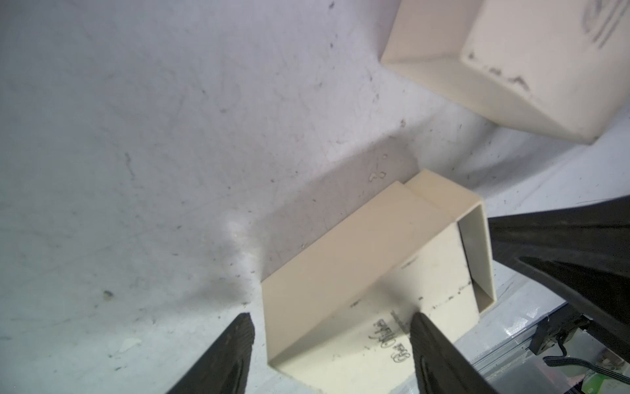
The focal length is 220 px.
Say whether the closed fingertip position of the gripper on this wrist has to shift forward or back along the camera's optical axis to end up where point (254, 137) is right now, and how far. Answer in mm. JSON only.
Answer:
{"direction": "back", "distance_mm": 22}

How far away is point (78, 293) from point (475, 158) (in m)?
0.175

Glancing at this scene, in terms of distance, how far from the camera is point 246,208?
0.084 meters

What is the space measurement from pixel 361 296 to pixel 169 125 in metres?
0.079

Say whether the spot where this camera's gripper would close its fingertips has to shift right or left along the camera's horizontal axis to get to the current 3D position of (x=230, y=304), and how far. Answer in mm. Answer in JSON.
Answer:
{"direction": "left", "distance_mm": 42}

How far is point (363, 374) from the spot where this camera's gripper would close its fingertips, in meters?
0.028

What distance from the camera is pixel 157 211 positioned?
74 mm

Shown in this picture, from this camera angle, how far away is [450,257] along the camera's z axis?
8.2 cm

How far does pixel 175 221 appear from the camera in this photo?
77 mm

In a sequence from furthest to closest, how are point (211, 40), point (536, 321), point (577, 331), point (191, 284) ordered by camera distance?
1. point (577, 331)
2. point (536, 321)
3. point (191, 284)
4. point (211, 40)

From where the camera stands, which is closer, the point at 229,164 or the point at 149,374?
the point at 229,164

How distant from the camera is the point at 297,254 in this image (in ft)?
0.331

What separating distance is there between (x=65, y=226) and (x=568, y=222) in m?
0.175

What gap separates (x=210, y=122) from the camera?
0.067 meters

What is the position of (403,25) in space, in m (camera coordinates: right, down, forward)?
(0.025, -0.049, 0.067)

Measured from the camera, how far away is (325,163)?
86mm

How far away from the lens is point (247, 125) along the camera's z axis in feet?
0.233

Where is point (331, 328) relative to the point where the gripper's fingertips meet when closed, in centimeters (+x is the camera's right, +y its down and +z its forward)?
(0.3, -0.7, -1.8)

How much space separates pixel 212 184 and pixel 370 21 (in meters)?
0.072

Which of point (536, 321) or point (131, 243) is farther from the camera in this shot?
point (536, 321)

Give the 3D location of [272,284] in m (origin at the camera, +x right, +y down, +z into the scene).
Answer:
(-0.021, 0.036, 0.097)

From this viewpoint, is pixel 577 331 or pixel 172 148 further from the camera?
pixel 577 331

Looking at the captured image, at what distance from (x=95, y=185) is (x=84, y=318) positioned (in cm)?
5.3

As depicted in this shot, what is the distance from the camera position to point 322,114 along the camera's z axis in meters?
0.077

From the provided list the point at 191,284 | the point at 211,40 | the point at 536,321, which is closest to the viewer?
the point at 211,40

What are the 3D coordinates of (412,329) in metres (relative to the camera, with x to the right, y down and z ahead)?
(0.037, 0.050, 0.089)

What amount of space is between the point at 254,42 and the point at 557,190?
20.9 centimetres
